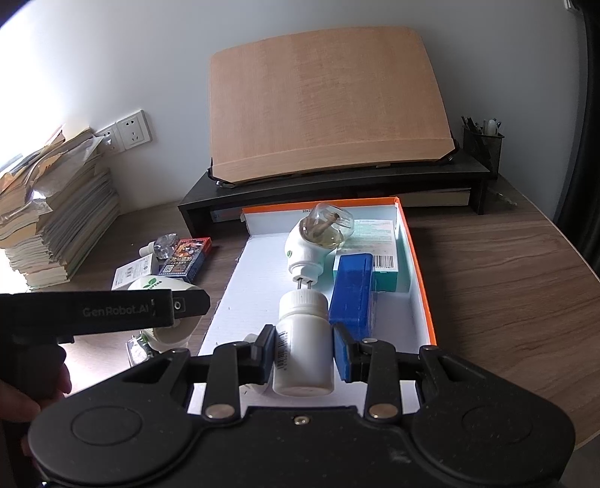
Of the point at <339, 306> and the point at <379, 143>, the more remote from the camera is the point at <379, 143>.
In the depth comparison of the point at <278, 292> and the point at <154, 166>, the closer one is the point at <278, 292>.
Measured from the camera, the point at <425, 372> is 7.8 centimetres away.
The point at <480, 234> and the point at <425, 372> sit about 35.6 centimetres from each other.
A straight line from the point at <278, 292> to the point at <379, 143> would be 25.1 centimetres long.
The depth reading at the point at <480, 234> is 34.6 centimetres.
